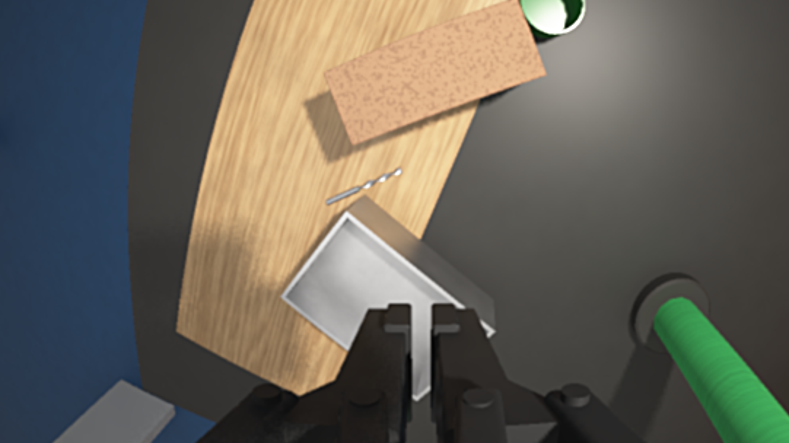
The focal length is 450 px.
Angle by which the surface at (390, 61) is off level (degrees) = 0
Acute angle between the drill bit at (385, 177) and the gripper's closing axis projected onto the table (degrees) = 24
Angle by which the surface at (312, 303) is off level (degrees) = 90
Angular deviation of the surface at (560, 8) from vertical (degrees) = 90
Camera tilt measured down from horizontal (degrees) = 71
